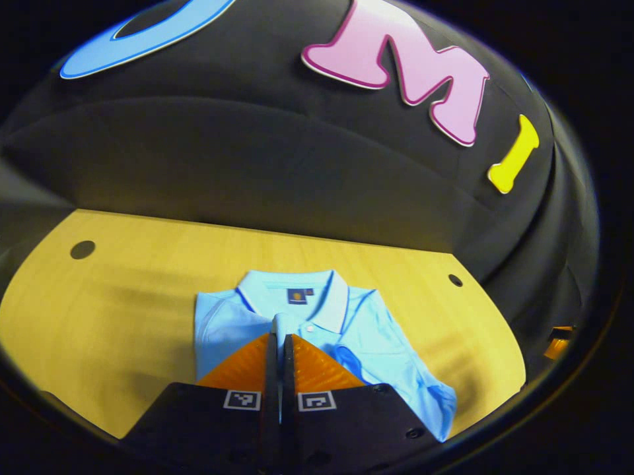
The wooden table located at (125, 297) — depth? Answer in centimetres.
17
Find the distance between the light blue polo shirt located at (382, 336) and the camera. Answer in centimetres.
25
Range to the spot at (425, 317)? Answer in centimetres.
31
